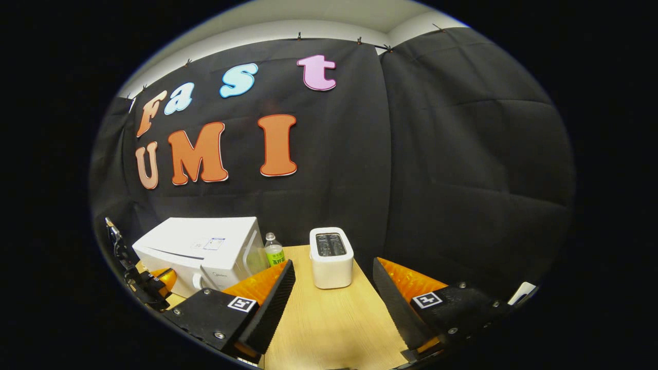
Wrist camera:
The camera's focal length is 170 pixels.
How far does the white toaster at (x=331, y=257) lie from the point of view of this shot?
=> ~43.3 cm
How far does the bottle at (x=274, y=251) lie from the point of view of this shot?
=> ~48.8 cm
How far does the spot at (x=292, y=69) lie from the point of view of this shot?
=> ~59.8 cm
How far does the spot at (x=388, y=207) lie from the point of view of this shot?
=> ~87.2 cm
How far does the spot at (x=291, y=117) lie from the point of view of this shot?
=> ~66.9 cm
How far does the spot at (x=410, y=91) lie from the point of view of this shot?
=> ~64.8 cm
